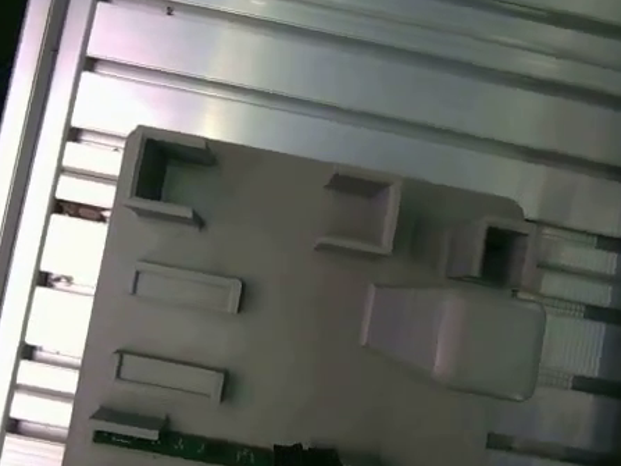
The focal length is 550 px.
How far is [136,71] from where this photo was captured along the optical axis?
30.0 cm

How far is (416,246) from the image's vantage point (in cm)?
29.9

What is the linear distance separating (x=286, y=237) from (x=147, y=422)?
117mm

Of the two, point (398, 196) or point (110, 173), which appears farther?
point (110, 173)

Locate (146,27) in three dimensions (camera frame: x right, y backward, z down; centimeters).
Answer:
(-9.0, -30.1, -11.3)

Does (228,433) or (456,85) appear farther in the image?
(456,85)

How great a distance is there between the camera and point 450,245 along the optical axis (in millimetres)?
293

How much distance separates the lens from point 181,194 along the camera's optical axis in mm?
289

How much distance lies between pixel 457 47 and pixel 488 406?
0.649ft

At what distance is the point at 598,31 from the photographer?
0.329 m

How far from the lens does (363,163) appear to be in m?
0.305

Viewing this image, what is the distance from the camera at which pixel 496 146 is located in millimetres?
316

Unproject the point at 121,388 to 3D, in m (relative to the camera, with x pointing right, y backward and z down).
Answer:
(-0.094, -0.265, 0.078)

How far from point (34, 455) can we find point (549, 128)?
1.092ft

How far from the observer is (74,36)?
29.6 centimetres

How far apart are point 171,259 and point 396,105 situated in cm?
14.9

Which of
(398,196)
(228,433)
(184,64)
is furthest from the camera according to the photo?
(184,64)

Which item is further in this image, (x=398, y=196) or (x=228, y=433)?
(x=228, y=433)

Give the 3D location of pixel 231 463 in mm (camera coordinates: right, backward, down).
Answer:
(-38, -258, 111)

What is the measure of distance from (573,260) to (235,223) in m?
0.187

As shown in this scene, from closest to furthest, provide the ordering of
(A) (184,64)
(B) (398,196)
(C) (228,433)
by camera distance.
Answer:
(B) (398,196), (C) (228,433), (A) (184,64)

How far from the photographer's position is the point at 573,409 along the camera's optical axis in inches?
12.07

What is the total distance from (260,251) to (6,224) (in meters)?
0.138
